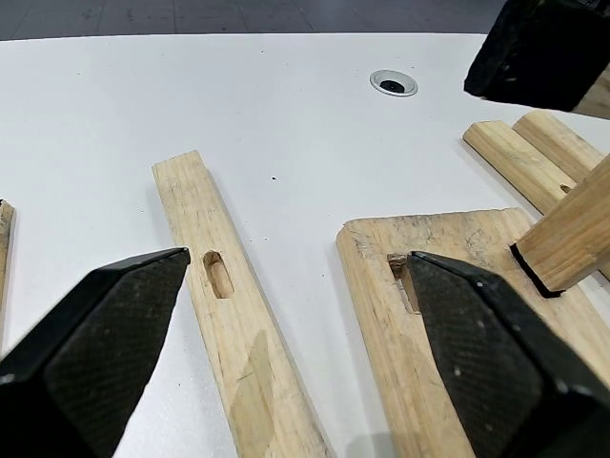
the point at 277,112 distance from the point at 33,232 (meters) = 0.221
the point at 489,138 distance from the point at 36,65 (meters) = 0.461
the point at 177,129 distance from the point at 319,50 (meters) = 0.232
